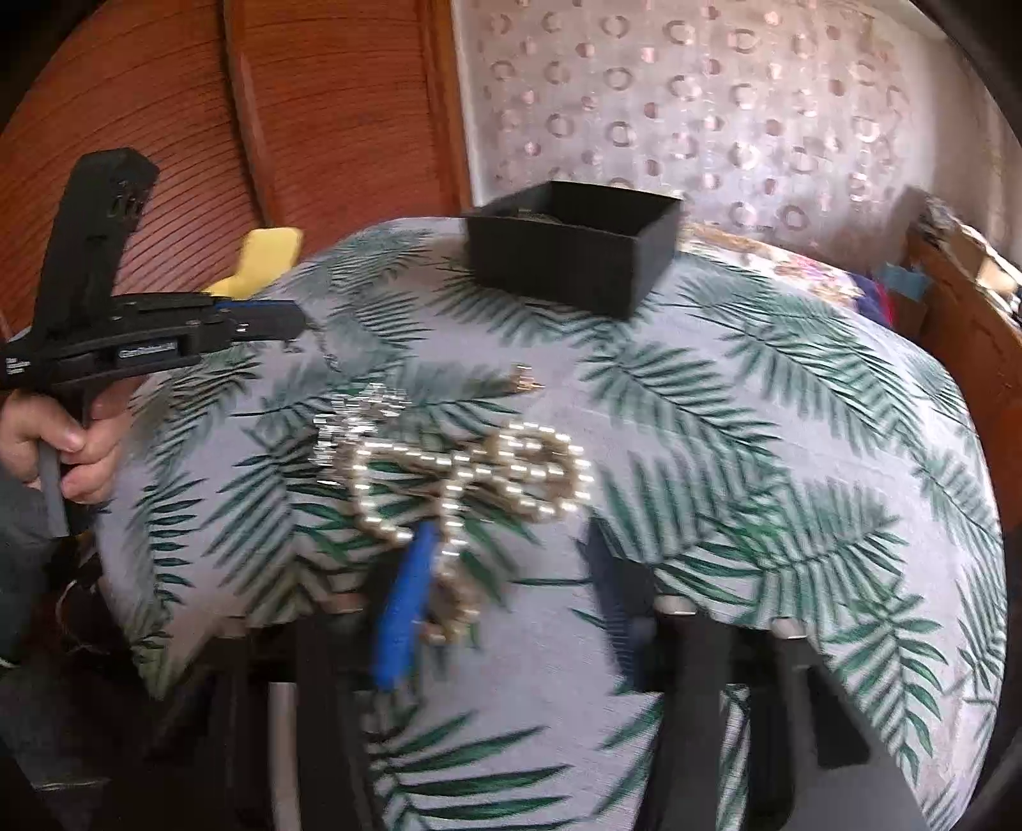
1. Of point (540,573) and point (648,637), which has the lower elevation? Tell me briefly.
Point (540,573) is lower.
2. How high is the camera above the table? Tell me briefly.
The camera is at 13.1 centimeters.
